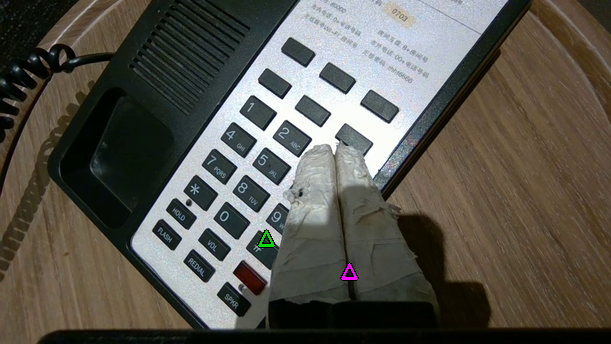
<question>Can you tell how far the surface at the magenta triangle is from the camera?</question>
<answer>Approximately 3 in.</answer>
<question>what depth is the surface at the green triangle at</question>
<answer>The camera is 5 in from the surface at the green triangle.</answer>
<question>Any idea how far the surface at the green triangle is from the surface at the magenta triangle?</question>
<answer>3 in</answer>
